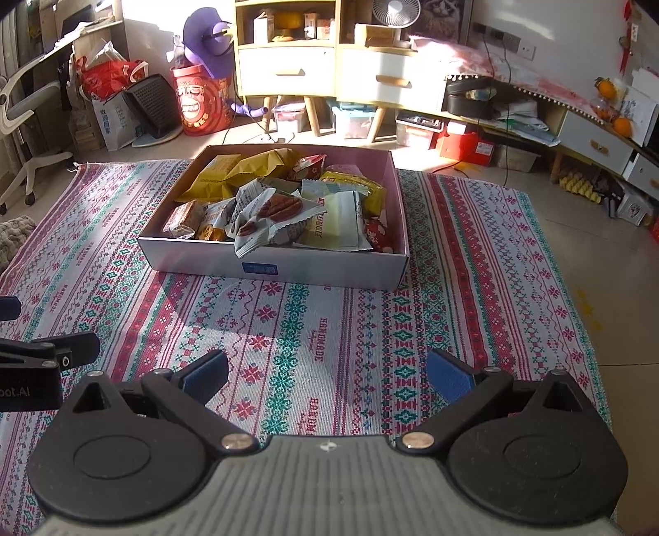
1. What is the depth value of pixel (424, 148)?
approx. 1141 millimeters
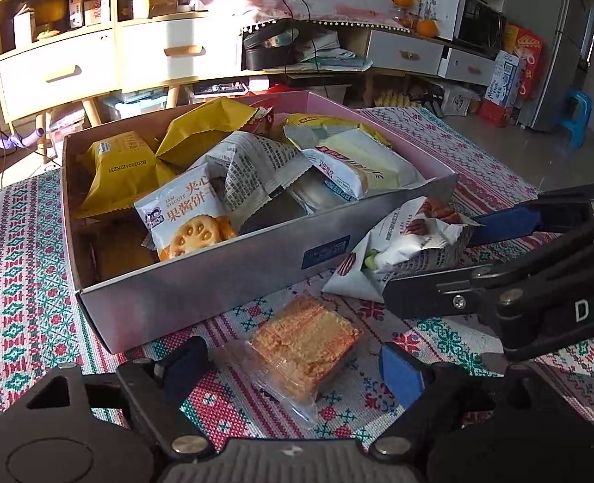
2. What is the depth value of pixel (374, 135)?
approx. 252 millimeters
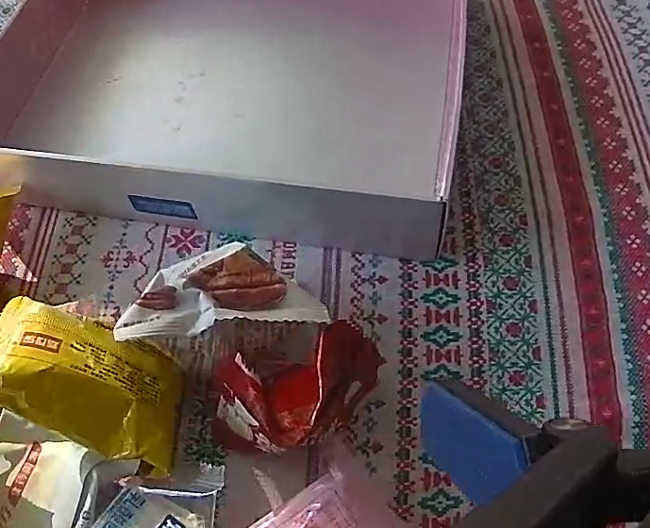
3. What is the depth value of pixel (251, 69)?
approx. 389 millimeters
